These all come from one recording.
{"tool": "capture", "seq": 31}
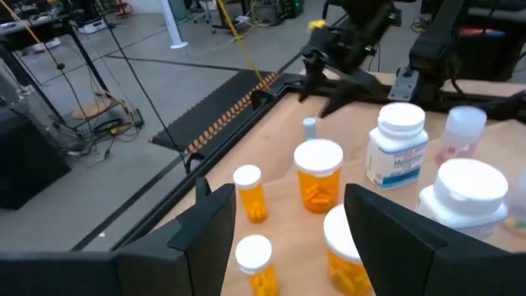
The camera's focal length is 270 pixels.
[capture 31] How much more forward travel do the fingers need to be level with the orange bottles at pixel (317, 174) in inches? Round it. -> 5 inches
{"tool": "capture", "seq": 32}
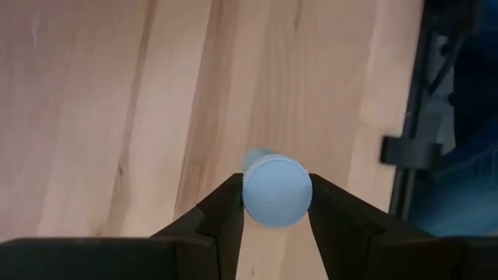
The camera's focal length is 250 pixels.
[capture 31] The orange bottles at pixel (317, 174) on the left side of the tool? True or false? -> false
